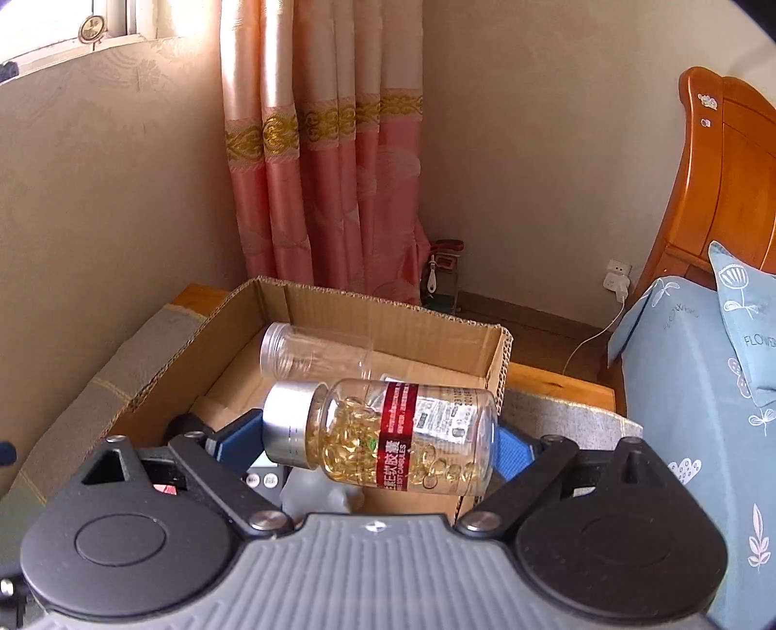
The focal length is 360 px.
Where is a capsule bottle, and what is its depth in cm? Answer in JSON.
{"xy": [388, 436], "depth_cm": 11.3}
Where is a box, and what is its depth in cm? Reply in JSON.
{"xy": [388, 320], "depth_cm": 32.6}
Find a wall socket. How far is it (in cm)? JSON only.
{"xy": [616, 279], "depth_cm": 97.8}
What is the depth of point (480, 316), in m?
1.26
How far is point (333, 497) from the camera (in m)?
0.20
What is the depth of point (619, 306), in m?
1.04
